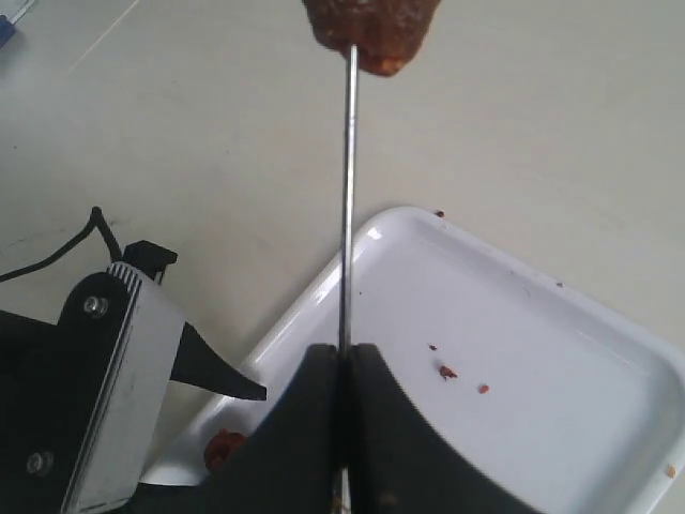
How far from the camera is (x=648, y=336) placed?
21.6 centimetres

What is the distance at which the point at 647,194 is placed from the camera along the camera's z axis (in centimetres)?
25.6

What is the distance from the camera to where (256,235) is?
1.211 feet

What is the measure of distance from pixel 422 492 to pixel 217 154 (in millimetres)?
406

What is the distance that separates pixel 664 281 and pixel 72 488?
23.5 centimetres

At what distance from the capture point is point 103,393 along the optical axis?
146mm

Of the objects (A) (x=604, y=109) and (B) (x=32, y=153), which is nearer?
(A) (x=604, y=109)

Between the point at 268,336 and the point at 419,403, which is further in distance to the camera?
the point at 268,336

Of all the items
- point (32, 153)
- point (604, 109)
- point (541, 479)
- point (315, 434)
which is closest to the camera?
point (315, 434)

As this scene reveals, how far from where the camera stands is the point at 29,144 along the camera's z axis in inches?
25.14

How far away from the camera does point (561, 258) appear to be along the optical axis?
10.16 inches

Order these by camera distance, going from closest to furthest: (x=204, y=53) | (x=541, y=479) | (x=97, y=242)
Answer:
(x=541, y=479) → (x=97, y=242) → (x=204, y=53)

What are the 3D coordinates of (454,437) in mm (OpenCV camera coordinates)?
(51, 90, 236)

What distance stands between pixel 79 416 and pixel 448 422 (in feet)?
0.519

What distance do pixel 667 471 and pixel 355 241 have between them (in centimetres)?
18.1

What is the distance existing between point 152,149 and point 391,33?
0.443 meters

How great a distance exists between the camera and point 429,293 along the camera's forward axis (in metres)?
0.280

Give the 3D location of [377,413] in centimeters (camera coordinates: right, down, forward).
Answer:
(0.6, 2.9, 8.6)

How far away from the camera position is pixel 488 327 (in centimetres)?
25.5

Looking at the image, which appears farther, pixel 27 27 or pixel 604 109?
pixel 27 27

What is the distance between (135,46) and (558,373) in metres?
0.608

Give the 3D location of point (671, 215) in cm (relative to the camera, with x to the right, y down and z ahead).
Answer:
(15.3, -0.9, 24.6)

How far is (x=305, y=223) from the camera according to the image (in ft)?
1.157
